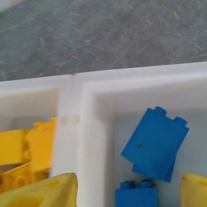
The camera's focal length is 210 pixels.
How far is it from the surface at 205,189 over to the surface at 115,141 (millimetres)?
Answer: Approximately 140 millimetres
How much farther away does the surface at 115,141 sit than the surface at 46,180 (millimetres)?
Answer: Approximately 123 millimetres
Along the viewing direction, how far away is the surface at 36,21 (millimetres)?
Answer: Approximately 298 millimetres
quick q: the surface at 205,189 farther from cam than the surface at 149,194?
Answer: No
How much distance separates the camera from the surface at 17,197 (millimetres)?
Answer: Approximately 73 millimetres
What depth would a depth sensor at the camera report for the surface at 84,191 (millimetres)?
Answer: Approximately 136 millimetres
